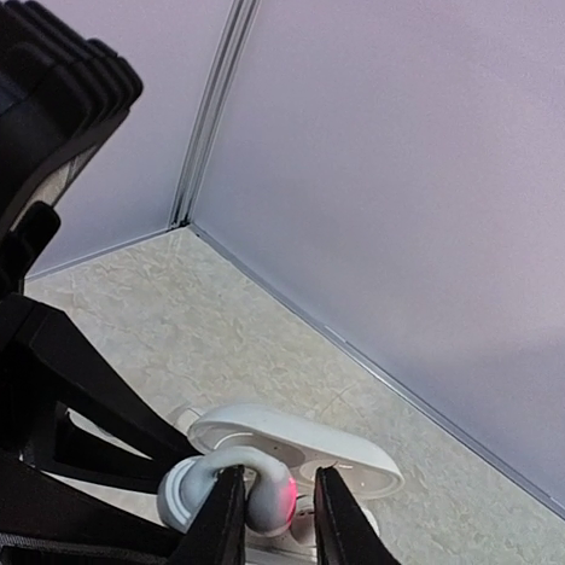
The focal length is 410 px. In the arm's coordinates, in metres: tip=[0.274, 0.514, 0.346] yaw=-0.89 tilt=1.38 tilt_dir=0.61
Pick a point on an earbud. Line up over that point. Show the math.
Earbud: at (187, 485)
Spot straight below the gripper: (278, 485)
Gap right in the image ≈ -0.022 m
Gap up in the image ≈ -0.002 m
Image right, in the arm's axes = (cos(yaw), sin(yaw)) = (cos(-0.89), sin(-0.89)) = (0.629, -0.777)
Image up, in the arm's axes = (-sin(yaw), cos(yaw)) = (0.777, 0.629)
Move = gap right × image right + gap up × image up = -0.022 × (0.629, -0.777) + (-0.002) × (0.777, 0.629) = (-0.015, 0.016) m
New position = tip + move = (0.274, 0.514) + (-0.015, 0.016) = (0.259, 0.530) m
Distance to move = √((-0.015)² + 0.016²) = 0.022 m
Lined up already (within 0.02 m)? 0.022 ≥ 0.02, so no
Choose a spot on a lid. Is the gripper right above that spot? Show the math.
Lid: at (308, 444)
Spot straight below the gripper: (278, 485)
Gap right in the image ≈ 0.007 m
Gap up in the image ≈ 0.010 m
Image right, in the arm's axes = (cos(yaw), sin(yaw)) = (cos(-0.89), sin(-0.89)) = (0.629, -0.777)
Image up, in the arm's axes = (-sin(yaw), cos(yaw)) = (0.777, 0.629)
Move = gap right × image right + gap up × image up = 0.007 × (0.629, -0.777) + 0.010 × (0.777, 0.629) = (0.012, 0.001) m
New position = tip + move = (0.274, 0.514) + (0.012, 0.001) = (0.286, 0.515) m
Distance to move = √(0.012² + 0.001²) = 0.012 m
Lined up (within 0.02 m)? 0.012 < 0.02, so yes
